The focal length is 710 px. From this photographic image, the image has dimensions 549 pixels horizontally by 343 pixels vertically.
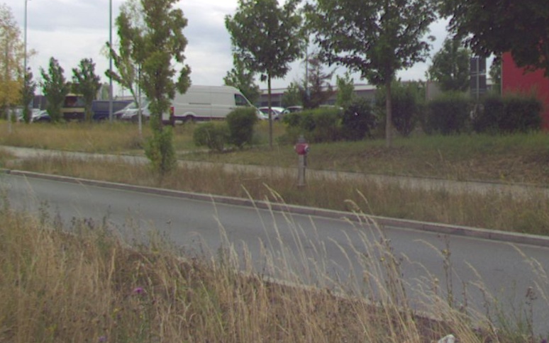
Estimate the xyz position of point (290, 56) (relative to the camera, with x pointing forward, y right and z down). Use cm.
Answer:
(2369, 56, -378)

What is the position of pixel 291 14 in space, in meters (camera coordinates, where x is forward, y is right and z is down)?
(24.31, 0.59, -5.30)

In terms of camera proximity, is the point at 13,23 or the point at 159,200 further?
the point at 13,23

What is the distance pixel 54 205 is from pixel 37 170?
268 inches

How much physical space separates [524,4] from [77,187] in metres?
11.0

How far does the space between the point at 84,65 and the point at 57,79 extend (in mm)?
6618

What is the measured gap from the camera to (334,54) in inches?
804

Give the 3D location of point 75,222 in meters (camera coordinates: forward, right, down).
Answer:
(10.43, -2.78, 0.68)

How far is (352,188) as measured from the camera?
41.6 ft

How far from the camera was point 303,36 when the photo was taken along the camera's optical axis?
2456 centimetres

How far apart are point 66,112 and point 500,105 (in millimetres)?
38170

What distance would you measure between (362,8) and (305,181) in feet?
28.0

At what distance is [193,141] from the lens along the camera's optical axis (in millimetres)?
29419

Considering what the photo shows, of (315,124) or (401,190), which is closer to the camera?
(401,190)

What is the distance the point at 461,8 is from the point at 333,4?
353cm

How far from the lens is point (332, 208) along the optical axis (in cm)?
1180

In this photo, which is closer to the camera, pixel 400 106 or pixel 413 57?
pixel 413 57

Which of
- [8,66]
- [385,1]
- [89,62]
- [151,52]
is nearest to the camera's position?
[151,52]

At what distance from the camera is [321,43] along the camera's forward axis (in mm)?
20752

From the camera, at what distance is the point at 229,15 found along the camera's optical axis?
2342cm

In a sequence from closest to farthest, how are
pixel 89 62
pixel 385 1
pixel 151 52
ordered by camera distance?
pixel 151 52 < pixel 385 1 < pixel 89 62

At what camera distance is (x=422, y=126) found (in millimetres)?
26170

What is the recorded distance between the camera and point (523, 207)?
395 inches
